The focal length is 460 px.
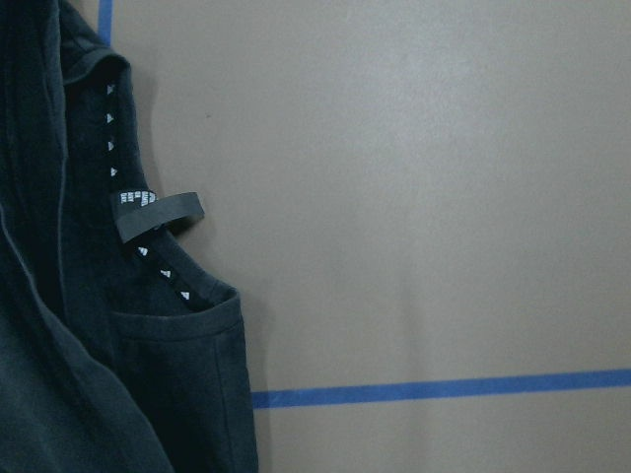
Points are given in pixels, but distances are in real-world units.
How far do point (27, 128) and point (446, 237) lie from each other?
0.281 meters

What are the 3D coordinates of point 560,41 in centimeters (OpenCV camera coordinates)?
(16.9, -13.4, 31.6)

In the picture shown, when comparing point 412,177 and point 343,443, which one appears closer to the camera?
point 343,443

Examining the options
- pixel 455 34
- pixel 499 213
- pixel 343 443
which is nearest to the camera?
pixel 343 443

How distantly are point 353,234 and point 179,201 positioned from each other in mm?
110

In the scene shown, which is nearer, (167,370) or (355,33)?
(167,370)

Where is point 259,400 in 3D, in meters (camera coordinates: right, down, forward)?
(-0.034, 0.098, 0.269)

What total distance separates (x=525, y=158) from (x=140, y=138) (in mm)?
257

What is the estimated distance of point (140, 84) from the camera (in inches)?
12.47

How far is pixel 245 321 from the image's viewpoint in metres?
0.279

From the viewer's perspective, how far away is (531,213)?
11.44 inches

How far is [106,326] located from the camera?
0.275 m

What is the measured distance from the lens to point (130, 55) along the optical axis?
0.321m

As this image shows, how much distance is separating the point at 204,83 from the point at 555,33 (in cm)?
24.7

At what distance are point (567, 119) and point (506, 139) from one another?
0.144ft

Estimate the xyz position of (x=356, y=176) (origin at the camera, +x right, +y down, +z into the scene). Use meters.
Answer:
(0.026, -0.038, 0.298)

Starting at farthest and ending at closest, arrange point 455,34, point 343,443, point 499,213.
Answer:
point 455,34 > point 499,213 > point 343,443

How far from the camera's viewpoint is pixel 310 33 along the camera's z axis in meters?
0.322

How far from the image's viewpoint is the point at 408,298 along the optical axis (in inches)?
11.03

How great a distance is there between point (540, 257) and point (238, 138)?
0.209 meters

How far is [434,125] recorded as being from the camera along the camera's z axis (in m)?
0.305

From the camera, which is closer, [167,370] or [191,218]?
[167,370]

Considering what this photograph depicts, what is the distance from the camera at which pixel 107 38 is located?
12.80 inches
